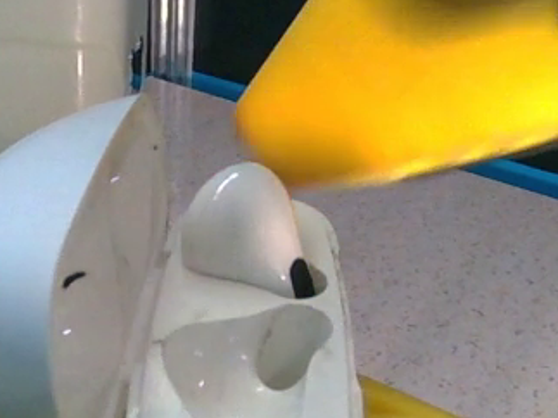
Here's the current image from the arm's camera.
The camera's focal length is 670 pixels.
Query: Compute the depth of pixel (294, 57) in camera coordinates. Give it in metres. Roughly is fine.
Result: roughly 0.10 metres
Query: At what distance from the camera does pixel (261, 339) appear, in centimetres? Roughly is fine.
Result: roughly 6 centimetres
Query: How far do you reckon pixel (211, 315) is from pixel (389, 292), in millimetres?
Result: roughly 372 millimetres
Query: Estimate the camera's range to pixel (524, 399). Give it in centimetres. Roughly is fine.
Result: roughly 35 centimetres
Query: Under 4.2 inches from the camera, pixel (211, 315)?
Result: yep
